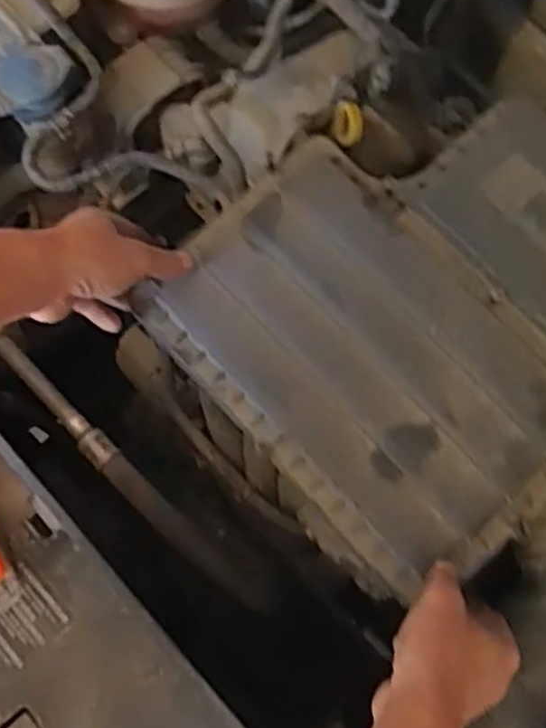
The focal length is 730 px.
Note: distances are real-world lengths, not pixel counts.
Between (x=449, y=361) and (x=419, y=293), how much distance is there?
0.188ft

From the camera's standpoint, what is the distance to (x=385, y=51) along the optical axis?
2.153ft

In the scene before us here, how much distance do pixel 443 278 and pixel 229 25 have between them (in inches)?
17.95

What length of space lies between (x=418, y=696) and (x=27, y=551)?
32.3 cm

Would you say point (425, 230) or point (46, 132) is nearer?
point (425, 230)

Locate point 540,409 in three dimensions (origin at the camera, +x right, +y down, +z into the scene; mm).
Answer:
(196, 34, 533)

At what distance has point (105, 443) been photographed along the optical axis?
0.647 m

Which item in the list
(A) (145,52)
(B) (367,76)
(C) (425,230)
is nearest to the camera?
(C) (425,230)

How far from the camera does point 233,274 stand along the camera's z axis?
0.585 metres

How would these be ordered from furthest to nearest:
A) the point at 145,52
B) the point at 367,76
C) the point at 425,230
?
the point at 145,52 → the point at 367,76 → the point at 425,230

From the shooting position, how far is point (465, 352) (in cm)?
54.9

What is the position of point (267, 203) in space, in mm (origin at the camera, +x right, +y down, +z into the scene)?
(-5, -128, 603)

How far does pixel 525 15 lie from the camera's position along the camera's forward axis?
38.38 inches

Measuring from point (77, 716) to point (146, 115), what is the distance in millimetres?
598

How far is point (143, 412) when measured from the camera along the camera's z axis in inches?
39.90

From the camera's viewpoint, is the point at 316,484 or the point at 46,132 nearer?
the point at 316,484

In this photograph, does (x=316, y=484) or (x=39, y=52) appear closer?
(x=316, y=484)

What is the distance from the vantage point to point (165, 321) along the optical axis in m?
0.596

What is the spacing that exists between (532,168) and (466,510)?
0.885 feet

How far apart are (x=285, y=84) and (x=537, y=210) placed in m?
0.261

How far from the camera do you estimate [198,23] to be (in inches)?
31.98

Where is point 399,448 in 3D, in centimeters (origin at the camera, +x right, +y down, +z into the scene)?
(9.4, 6.3, 53.8)

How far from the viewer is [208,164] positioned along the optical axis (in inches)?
30.38
